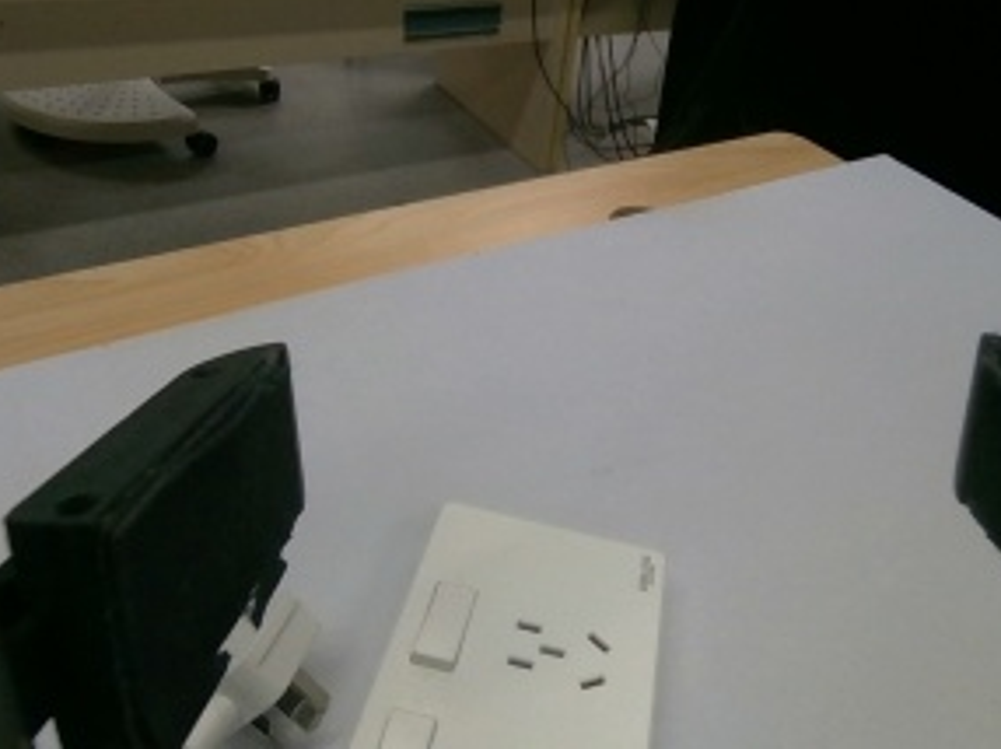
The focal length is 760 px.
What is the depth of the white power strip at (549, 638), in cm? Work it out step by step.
Real size ~ 8.4 cm
Edges: (397, 625), (655, 648)
Apparent size = sqrt((655 - 397)**2 + (648 - 625)**2) = 259 px
Distance from the camera = focal length * real size / apparent size = 760 * 8.4 / 259 = 24.6 cm
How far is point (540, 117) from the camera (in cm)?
177.5
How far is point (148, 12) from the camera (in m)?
1.211
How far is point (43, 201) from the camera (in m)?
1.471
